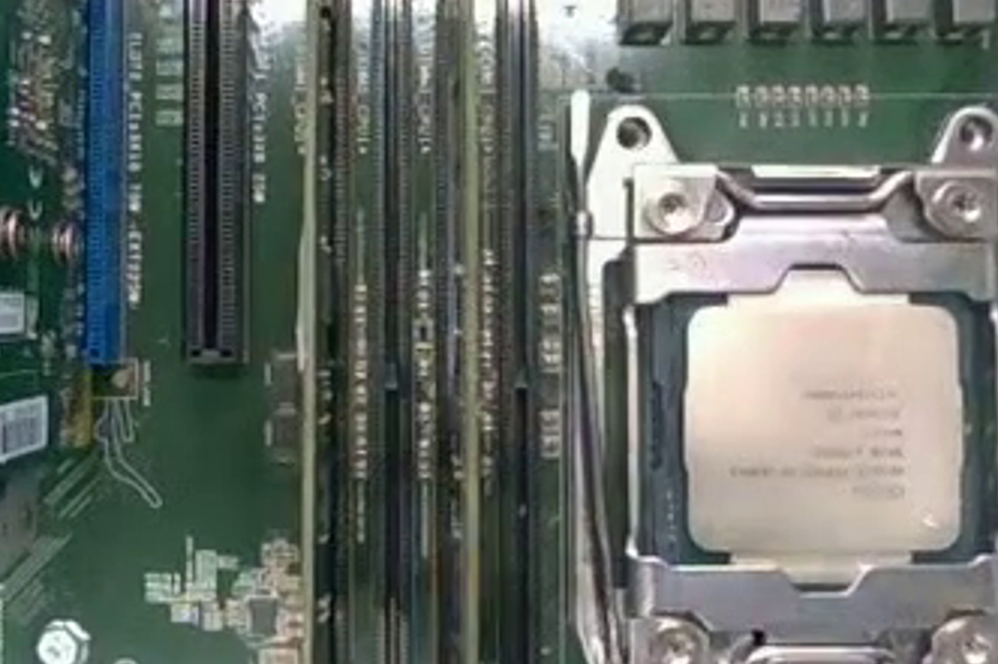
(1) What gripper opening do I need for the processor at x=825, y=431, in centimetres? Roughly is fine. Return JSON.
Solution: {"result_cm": 4}
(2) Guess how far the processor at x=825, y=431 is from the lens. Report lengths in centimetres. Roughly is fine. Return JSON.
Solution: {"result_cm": 19}
